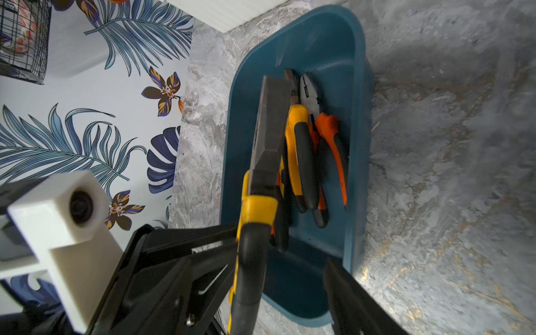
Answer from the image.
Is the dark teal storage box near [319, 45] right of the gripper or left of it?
right

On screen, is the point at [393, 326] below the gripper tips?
yes

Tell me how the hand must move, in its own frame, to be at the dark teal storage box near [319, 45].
right by 2.3 inches, up by 4.1 inches and forward by 6.3 inches

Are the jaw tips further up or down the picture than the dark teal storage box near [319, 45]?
down

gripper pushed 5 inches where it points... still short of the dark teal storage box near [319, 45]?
yes

